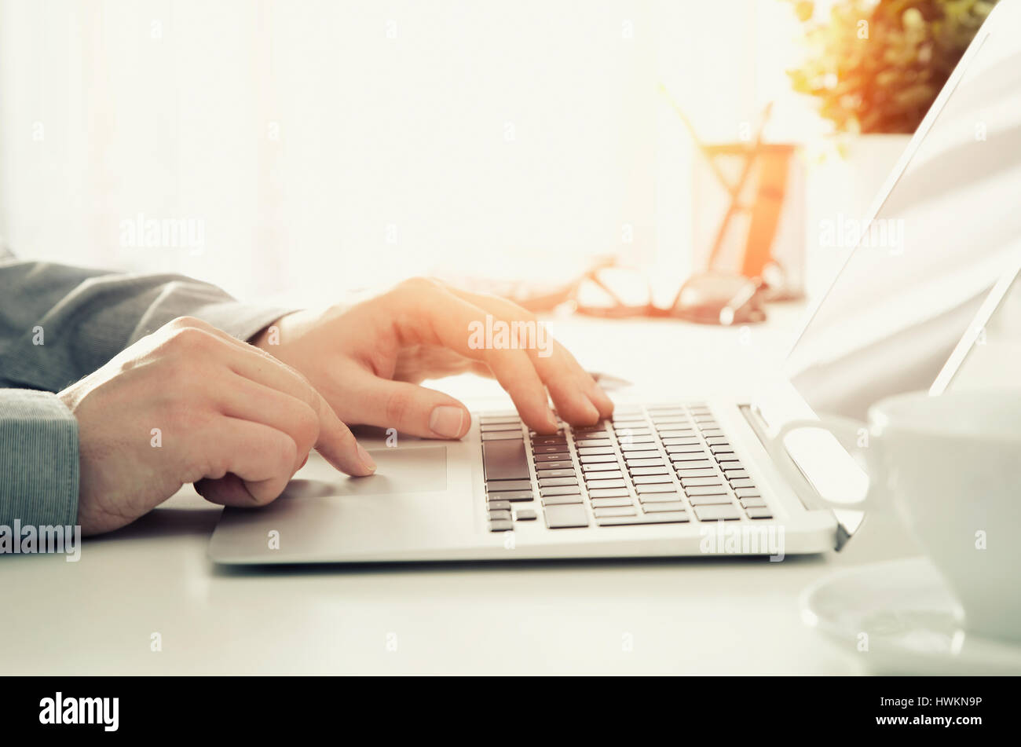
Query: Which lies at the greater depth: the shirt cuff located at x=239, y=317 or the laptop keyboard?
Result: shirt cuff
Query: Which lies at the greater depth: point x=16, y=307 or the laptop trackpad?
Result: point x=16, y=307
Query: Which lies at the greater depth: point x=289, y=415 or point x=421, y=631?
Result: point x=289, y=415
